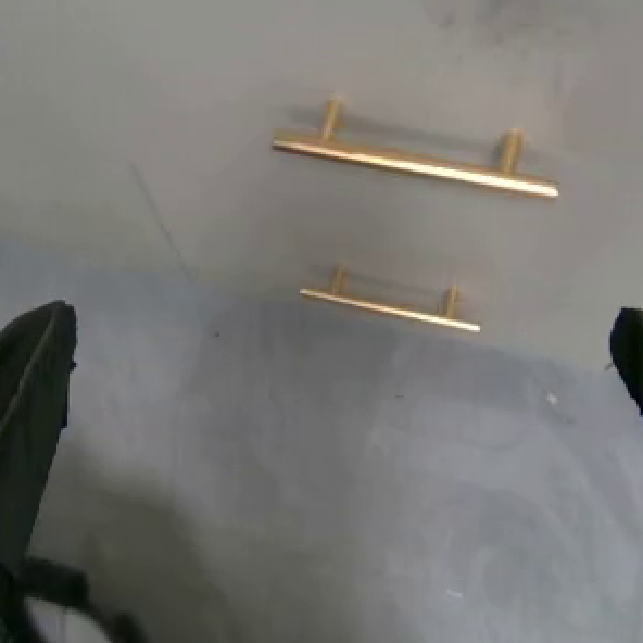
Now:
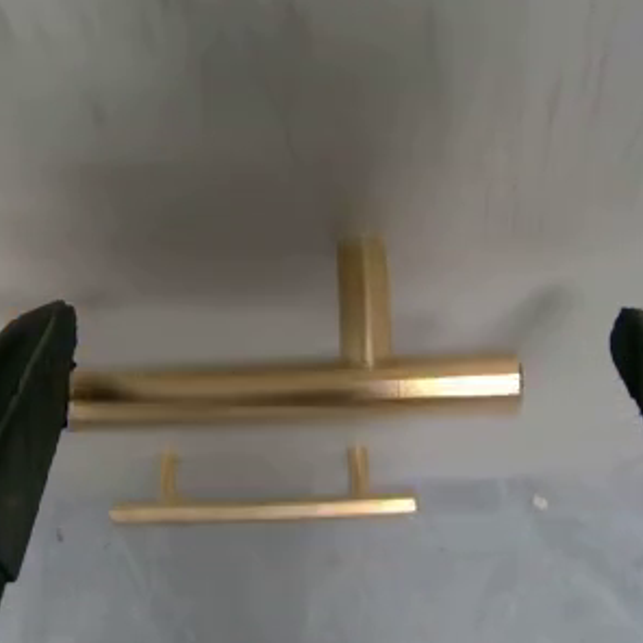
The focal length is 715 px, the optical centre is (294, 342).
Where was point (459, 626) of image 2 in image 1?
[473, 463]
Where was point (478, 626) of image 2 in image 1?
[486, 466]
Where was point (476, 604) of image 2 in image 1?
[489, 452]
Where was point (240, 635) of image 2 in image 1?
[324, 429]
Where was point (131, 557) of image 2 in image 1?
[264, 361]
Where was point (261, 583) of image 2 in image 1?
[348, 400]
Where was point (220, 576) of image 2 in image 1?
[321, 389]
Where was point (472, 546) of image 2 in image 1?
[497, 414]
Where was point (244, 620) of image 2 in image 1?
[330, 420]
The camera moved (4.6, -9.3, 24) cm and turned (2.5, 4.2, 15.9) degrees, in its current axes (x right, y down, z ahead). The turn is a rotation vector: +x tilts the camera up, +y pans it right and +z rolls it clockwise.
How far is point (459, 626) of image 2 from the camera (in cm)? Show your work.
Same point in image 1: (473, 463)
Lens distortion: small
With the camera's turn undone = (473, 463) rotated by (-2.5, -4.2, -15.9) degrees = (450, 446)
Shift in y = 446 - 626 = -180 px
Pixels from centre = 446 - 342 = 104 px
Depth = (focal length * move down - pixels from centre * move ahead) / shift = (715 * (-9.3) - 104 * 24) / (-180) = (-6649.5 - 2496) / (-180) = -9145.5 / (-180) = 50.8 cm
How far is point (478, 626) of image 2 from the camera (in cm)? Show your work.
Same point in image 1: (486, 466)
Lens distortion: small
With the camera's turn undone = (486, 466) rotated by (-2.5, -4.2, -15.9) degrees = (463, 446)
Shift in y = 446 - 626 = -180 px
Pixels from centre = 446 - 342 = 104 px
Depth = (focal length * move down - pixels from centre * move ahead) / shift = (715 * (-9.3) - 104 * 24) / (-180) = (-6649.5 - 2496) / (-180) = -9145.5 / (-180) = 50.8 cm
